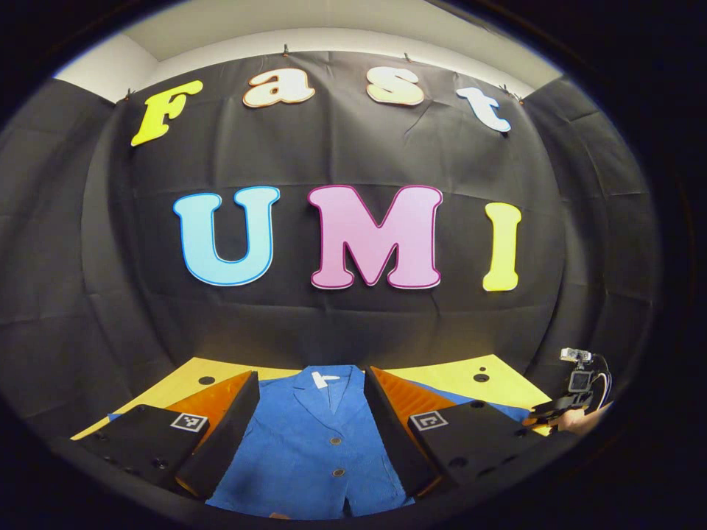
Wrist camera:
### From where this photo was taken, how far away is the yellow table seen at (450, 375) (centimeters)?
58.4 centimeters

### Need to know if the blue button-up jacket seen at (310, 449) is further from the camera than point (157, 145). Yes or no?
no

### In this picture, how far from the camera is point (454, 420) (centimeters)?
6.8 centimeters

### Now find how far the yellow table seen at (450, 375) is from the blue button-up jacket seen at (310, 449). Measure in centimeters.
45.6 centimeters

